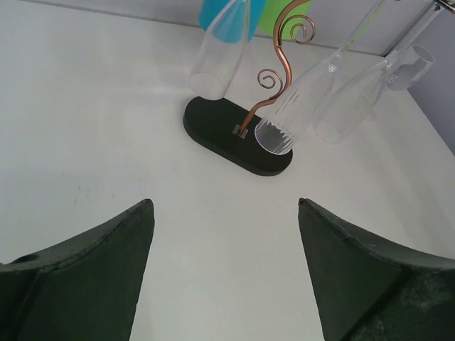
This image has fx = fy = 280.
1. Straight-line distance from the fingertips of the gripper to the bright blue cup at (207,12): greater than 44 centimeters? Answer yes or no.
no
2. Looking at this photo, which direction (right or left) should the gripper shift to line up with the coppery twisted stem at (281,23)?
right
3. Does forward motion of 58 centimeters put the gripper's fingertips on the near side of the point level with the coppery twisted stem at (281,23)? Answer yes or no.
no
